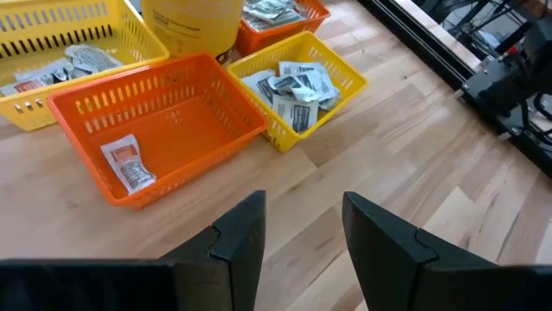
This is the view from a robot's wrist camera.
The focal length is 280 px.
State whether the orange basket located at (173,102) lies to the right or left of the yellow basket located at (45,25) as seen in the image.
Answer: right
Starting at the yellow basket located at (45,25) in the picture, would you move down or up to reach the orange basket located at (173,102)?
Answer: down
